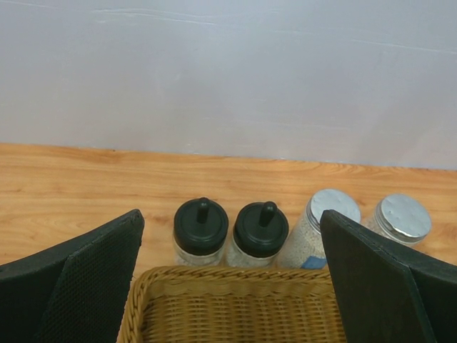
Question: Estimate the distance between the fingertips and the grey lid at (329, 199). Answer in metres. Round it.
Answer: 0.22 m

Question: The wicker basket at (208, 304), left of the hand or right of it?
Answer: left

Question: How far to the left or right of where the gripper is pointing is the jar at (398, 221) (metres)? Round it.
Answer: right 0.18 m

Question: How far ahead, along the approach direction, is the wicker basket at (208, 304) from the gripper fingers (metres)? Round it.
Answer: 0.04 m

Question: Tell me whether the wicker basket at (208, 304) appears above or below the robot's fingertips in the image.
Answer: below

